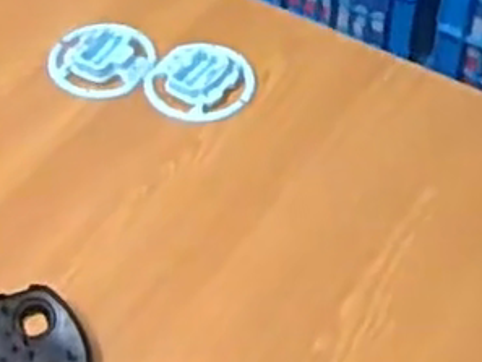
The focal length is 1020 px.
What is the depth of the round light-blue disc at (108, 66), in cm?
101.3
